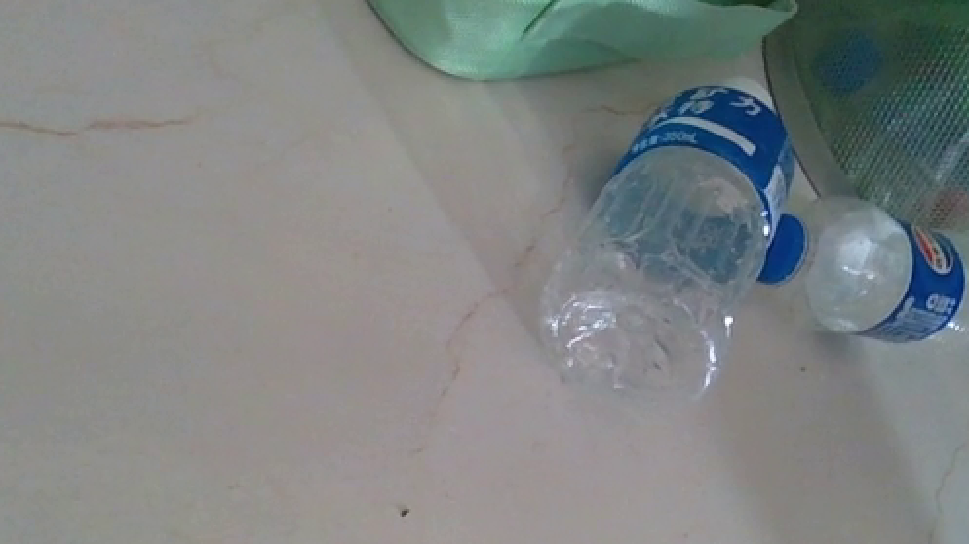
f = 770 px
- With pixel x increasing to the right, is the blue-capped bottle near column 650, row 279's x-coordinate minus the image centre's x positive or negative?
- Positive.
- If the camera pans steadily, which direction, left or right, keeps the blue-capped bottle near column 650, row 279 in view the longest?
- Right.
